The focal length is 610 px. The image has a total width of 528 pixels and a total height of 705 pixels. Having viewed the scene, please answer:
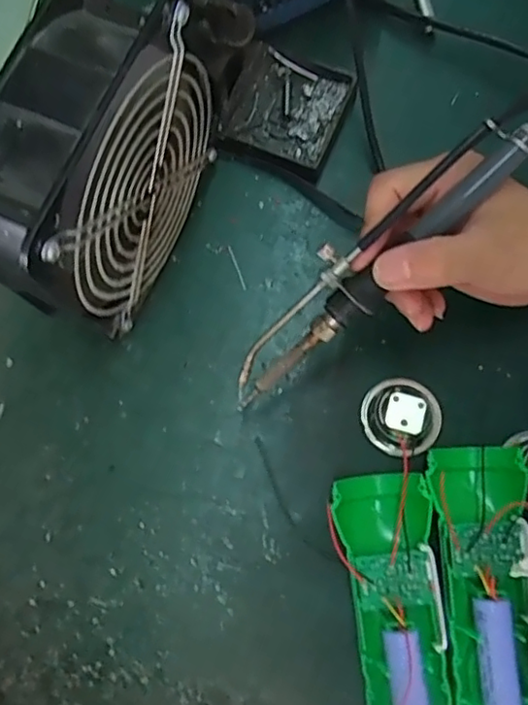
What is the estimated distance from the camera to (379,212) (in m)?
0.287

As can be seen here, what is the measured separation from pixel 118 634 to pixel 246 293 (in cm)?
20.7

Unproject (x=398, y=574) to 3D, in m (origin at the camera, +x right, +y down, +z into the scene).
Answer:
(0.068, 0.112, 0.318)

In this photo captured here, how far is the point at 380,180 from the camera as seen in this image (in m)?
0.289

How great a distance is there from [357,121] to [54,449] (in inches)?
11.03

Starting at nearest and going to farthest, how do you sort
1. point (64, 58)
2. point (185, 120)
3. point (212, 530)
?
point (64, 58)
point (185, 120)
point (212, 530)

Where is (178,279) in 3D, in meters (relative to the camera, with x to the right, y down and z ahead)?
(-0.054, -0.047, 0.380)

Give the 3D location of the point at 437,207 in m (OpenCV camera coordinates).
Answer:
(0.081, -0.069, 0.289)

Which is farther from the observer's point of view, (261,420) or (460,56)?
(460,56)

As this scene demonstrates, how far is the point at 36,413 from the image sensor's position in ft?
1.191

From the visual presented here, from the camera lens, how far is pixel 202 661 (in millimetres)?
336

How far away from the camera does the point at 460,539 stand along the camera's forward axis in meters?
0.320

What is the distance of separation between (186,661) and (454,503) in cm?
17.0

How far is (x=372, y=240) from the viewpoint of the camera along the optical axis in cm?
28.4

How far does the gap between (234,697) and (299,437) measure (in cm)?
14.2

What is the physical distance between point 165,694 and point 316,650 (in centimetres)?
8.5

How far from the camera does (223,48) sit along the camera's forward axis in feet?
1.094

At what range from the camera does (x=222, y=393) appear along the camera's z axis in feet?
1.200

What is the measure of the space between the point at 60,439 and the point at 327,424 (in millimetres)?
158

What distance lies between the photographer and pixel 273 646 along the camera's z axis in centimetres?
33.8

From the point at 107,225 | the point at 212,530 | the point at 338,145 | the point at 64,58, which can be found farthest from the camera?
the point at 338,145

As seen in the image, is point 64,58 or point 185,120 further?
point 185,120

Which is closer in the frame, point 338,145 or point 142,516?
point 142,516
